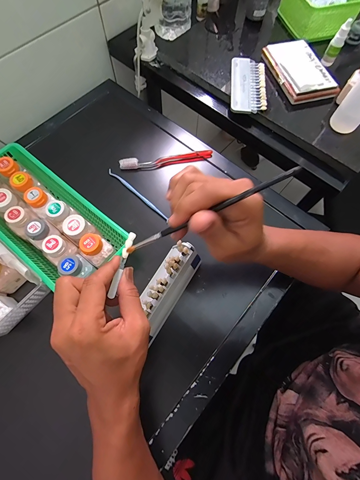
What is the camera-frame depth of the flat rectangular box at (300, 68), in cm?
47.1
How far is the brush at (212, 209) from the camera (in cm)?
22.2
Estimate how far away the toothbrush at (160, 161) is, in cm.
48.2
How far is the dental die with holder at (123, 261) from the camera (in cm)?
26.8
